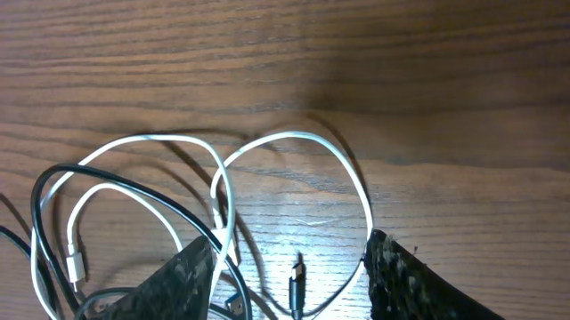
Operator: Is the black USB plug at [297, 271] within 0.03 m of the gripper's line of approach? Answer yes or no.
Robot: No.
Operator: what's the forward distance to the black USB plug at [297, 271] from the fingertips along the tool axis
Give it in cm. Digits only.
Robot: 5.4
